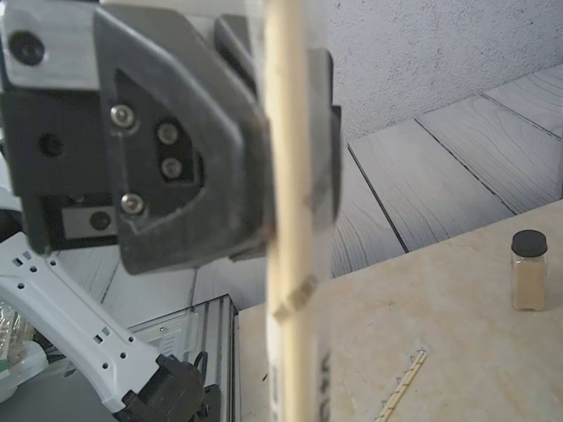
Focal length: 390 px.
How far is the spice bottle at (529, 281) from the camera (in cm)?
53.1
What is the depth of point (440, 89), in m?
0.649
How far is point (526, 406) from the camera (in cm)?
44.5
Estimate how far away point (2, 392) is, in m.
0.625
